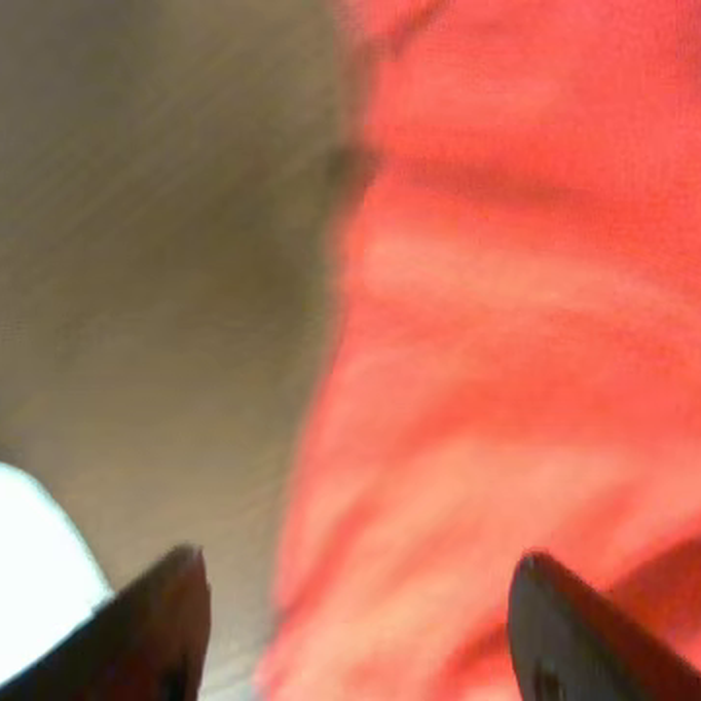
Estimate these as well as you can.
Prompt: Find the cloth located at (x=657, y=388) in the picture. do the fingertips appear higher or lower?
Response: Lower.

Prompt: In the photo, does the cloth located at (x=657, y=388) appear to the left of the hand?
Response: No

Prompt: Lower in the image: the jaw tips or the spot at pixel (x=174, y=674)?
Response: The spot at pixel (x=174, y=674).

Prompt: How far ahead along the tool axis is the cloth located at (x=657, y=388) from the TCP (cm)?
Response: 7.3 cm forward.

